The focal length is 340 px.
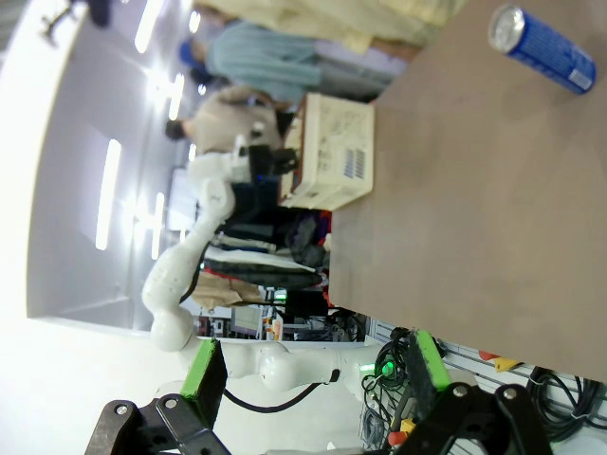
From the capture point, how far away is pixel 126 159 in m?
3.251

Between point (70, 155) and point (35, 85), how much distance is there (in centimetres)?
78.6

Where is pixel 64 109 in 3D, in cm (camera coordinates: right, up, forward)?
(-190.9, 98.5, 209.0)

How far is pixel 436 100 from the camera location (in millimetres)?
599

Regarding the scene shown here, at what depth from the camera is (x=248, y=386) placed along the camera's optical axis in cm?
156.3

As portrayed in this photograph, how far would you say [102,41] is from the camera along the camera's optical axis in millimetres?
2353

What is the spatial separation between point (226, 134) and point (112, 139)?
1359 mm

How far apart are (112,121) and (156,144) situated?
964 mm

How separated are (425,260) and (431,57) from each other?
1.370ft

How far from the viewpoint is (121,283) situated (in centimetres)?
334.7

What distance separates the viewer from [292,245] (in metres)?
2.090

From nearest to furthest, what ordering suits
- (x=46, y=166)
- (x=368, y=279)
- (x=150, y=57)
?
(x=368, y=279)
(x=46, y=166)
(x=150, y=57)

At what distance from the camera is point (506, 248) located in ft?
1.334

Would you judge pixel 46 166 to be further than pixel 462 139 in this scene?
Yes

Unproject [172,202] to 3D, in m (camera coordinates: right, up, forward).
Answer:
(-1.776, 0.430, 4.257)

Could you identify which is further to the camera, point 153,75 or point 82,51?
point 153,75

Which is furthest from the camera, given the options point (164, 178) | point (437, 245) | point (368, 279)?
point (164, 178)

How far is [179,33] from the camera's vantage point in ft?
10.537

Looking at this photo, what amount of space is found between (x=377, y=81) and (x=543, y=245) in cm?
205.4

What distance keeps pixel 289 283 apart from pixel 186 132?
1.485 m

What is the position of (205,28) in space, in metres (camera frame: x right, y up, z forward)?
(-0.653, 1.313, 1.853)

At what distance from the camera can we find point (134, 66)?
3015 millimetres

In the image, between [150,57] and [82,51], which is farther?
[150,57]
